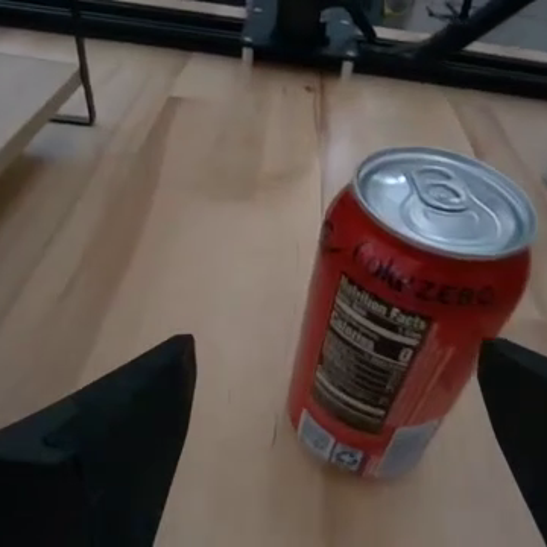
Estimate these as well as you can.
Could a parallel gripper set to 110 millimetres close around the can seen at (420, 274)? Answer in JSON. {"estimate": true}
